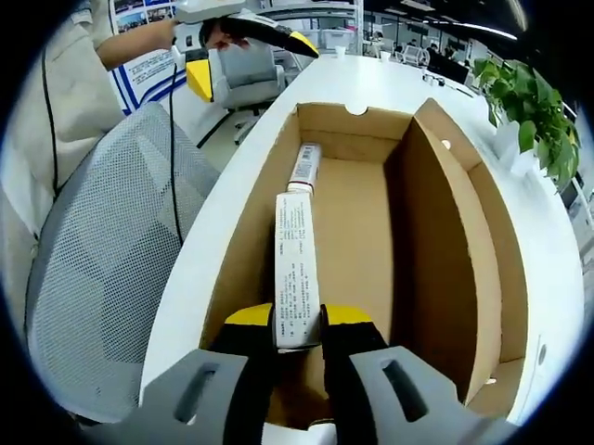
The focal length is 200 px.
Input: how far between the box at (x=418, y=249) and the long white carton at (x=295, y=273)
Output: 0.123 m
Input: How much is the width of the long white carton at (x=295, y=273)?
Output: 0.027 m
Input: So how far away from us is the box at (x=418, y=249) in this picture?
Output: 0.161 m
